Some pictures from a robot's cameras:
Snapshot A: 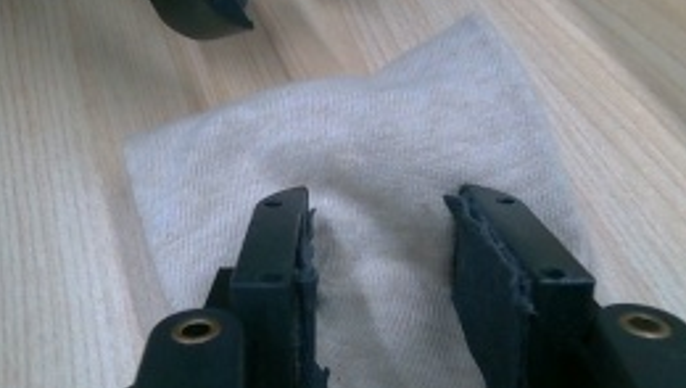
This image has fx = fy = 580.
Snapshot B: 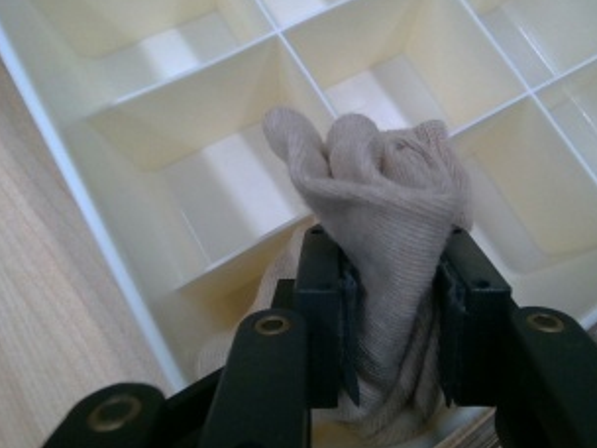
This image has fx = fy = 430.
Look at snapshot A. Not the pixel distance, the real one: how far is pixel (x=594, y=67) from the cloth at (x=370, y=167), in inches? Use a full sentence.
The vector from pixel (x=594, y=67) to the cloth at (x=370, y=167) has a length of 3.5 inches.
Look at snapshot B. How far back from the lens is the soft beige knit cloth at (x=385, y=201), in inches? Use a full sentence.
From the lens, the soft beige knit cloth at (x=385, y=201) is about 3.1 inches away.
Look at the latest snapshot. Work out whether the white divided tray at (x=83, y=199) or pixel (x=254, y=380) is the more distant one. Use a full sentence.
As for the white divided tray at (x=83, y=199) and pixel (x=254, y=380), the farther away is the white divided tray at (x=83, y=199).
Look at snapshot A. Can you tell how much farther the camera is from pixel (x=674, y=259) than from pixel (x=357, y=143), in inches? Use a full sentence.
From the camera, pixel (x=674, y=259) is more distant than pixel (x=357, y=143) by 1.0 inches.
